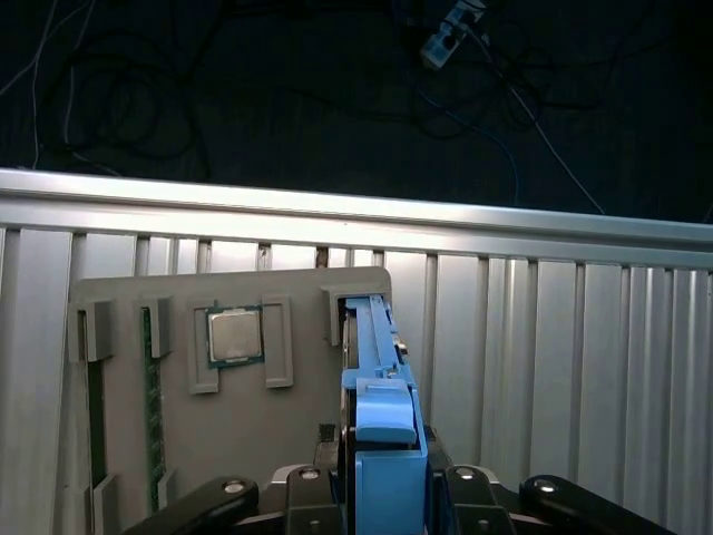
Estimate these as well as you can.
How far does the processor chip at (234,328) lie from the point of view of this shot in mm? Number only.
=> 286
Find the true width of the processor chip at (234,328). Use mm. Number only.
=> 33
